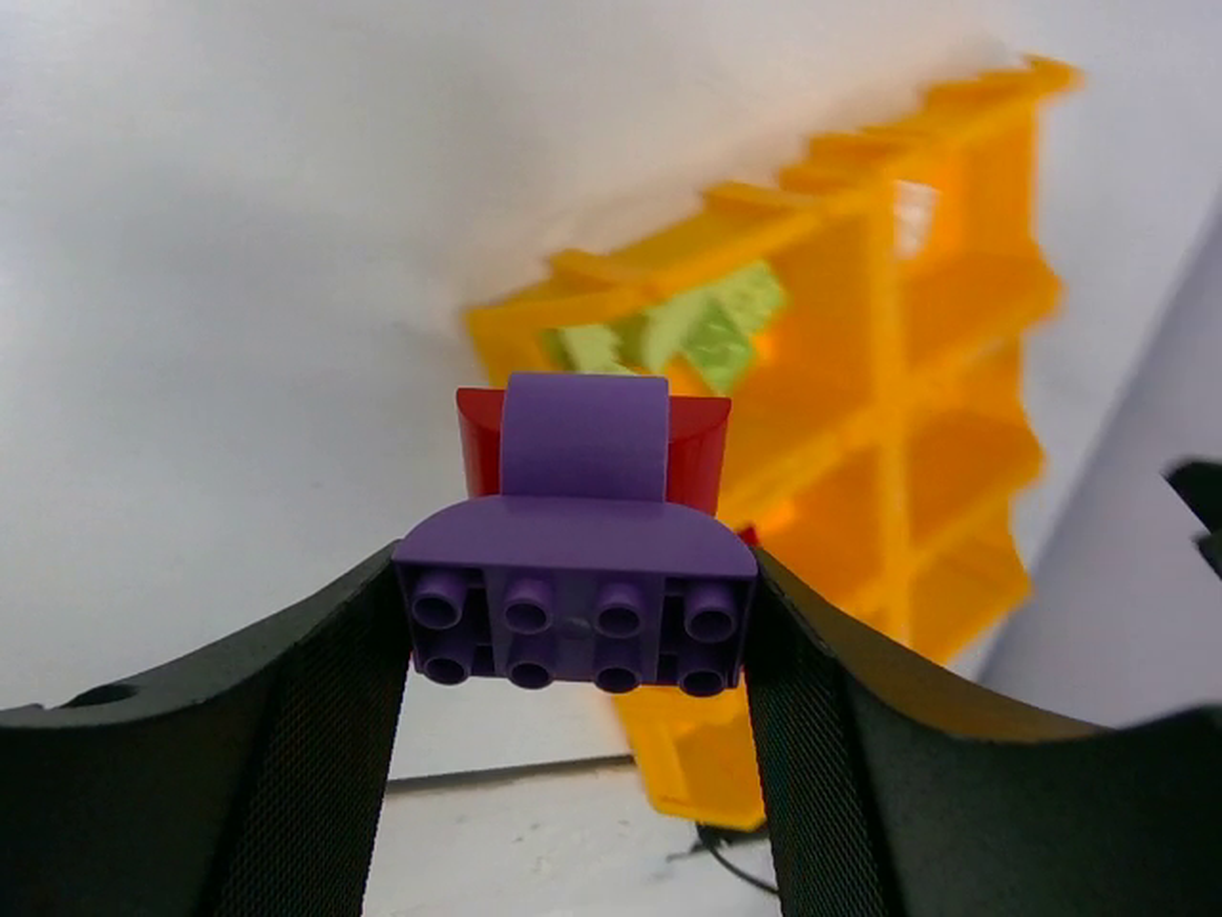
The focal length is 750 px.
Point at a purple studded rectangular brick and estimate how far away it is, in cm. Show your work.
Position in the image: (531, 591)
Edges: (404, 586), (749, 602)
Span in pixels = √((749 - 404)² + (602 - 586)²) = 345 px
Actual span ≈ 5.8 cm
Distance from the camera = focal length · actual span / span in pixels = 750 · 5.8 / 345 = 12.6 cm
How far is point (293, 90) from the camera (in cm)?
25.9
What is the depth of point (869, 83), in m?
0.39
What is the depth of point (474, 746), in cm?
42.4
